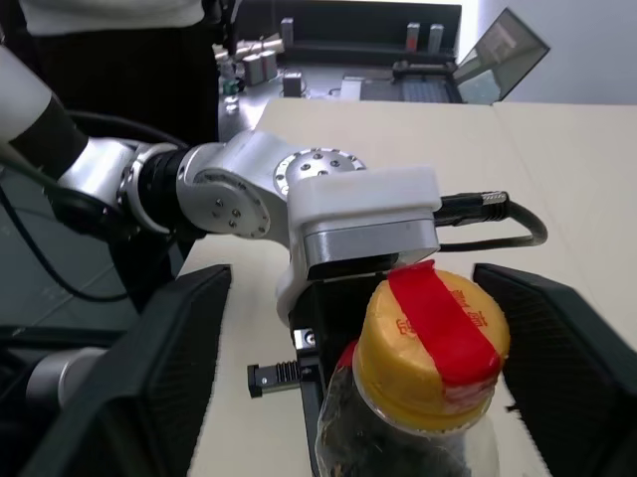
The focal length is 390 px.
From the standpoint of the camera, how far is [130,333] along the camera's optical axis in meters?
0.068

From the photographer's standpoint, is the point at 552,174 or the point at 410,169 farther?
the point at 552,174

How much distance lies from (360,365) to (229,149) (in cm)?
18.2

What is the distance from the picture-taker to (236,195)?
0.230 m

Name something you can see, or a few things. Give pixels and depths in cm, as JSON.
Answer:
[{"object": "yellow cap", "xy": [433, 342], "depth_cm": 7.2}]

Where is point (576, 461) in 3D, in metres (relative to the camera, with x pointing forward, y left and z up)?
(0.067, -0.046, -0.039)

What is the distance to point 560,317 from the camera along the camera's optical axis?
2.74 inches

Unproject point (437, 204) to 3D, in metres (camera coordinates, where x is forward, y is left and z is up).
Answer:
(0.117, -0.038, 0.010)

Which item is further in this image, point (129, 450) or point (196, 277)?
point (196, 277)

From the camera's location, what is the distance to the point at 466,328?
0.073 m

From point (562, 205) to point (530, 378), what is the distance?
1.573 feet

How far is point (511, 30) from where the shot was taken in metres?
0.921

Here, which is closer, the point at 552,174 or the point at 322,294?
the point at 322,294

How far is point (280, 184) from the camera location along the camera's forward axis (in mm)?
215

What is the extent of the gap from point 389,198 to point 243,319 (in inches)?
10.03

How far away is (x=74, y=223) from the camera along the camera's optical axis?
27.5cm

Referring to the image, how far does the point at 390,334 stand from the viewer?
7.7 centimetres

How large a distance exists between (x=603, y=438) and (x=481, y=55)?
3.669 feet
